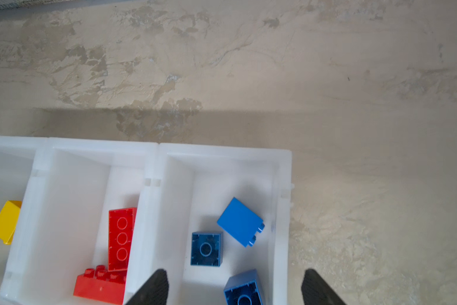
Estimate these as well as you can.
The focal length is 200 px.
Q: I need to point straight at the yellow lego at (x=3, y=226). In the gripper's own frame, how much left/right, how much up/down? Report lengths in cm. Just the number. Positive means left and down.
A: +28.7, +7.8
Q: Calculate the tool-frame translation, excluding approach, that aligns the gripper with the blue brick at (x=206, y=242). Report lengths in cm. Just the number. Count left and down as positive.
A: +3.4, +7.6
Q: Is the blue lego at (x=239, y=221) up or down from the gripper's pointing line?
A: down
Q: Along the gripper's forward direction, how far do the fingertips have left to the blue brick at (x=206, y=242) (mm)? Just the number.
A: 102
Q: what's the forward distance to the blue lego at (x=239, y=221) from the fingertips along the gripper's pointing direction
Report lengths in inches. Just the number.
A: 4.0
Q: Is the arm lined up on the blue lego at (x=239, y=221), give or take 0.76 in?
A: No.
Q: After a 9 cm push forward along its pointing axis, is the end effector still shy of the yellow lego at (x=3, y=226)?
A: Yes.
